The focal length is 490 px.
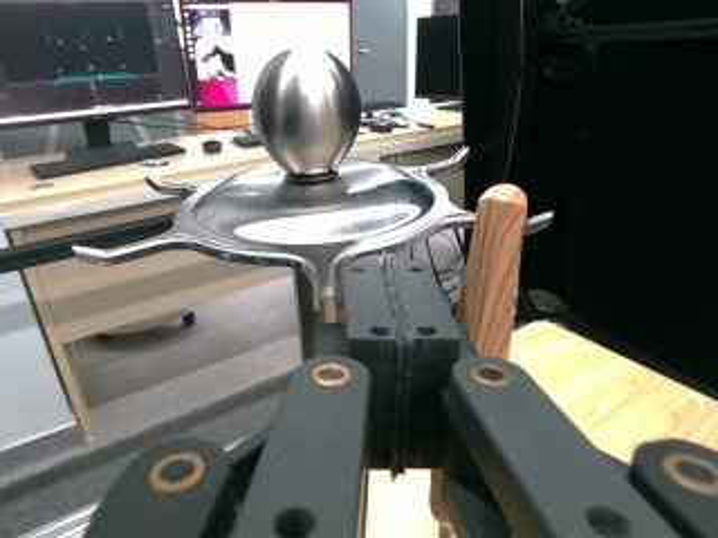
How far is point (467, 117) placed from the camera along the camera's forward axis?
1.485 meters

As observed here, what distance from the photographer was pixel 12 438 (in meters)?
1.262

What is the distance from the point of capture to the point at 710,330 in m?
1.378

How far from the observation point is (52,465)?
1.293m

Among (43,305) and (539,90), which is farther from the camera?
(539,90)

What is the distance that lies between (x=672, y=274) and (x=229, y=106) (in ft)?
4.866

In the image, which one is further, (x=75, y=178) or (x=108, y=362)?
(x=108, y=362)

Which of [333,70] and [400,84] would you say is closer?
[333,70]

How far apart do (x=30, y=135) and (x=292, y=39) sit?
99.9 cm

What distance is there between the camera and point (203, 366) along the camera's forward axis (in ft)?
5.539

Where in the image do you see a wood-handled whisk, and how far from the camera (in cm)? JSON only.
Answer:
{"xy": [492, 270], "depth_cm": 14.2}

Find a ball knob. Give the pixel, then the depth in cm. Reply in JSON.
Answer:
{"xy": [306, 95], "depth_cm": 13.6}

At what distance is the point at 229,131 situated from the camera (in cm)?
183.6

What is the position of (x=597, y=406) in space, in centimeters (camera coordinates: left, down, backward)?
(-29.9, 17.3, -62.6)

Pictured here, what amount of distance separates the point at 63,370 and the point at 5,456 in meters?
0.273

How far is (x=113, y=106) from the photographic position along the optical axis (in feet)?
4.873

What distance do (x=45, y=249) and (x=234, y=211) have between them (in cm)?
92.9

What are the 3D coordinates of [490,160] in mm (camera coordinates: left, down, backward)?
(-408, -341, -1546)

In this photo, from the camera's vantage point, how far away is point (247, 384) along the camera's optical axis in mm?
1598
